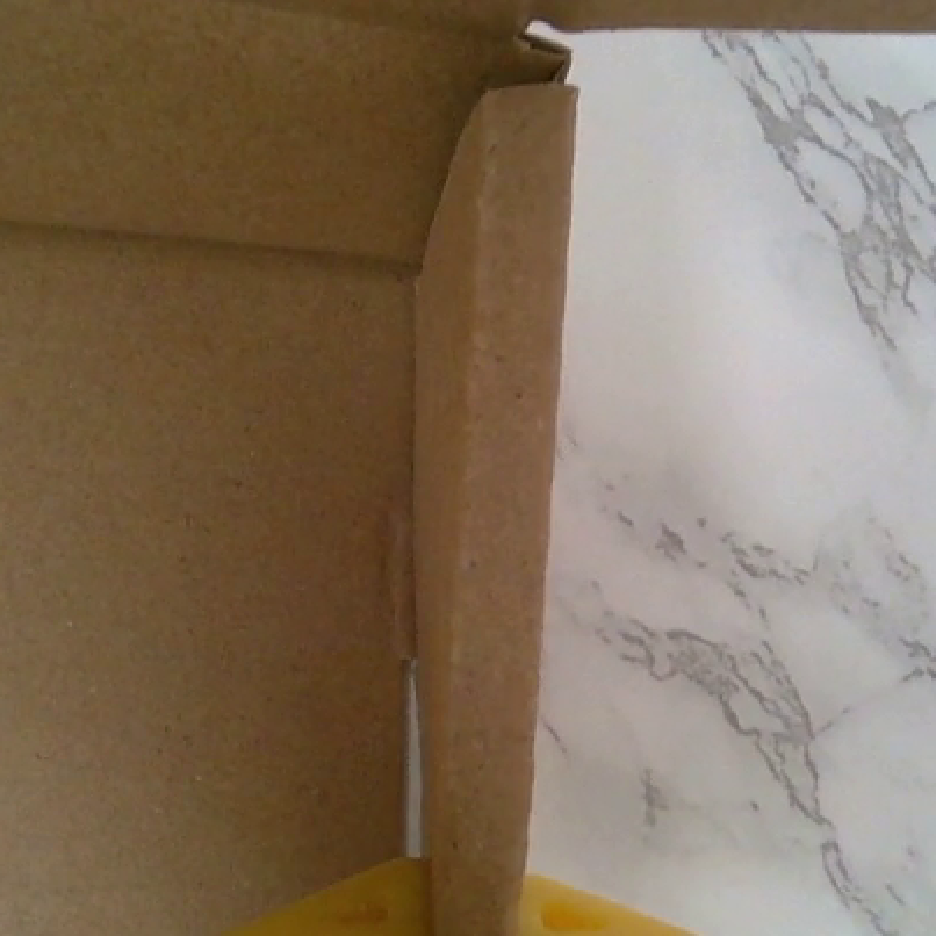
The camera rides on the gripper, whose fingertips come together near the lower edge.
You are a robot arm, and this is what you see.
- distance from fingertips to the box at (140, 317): 0.077 meters
